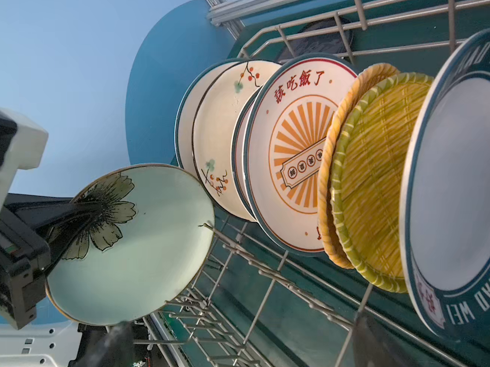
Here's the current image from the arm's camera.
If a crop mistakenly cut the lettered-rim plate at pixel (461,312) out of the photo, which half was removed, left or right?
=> right
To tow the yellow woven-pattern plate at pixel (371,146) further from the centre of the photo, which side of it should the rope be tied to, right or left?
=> right
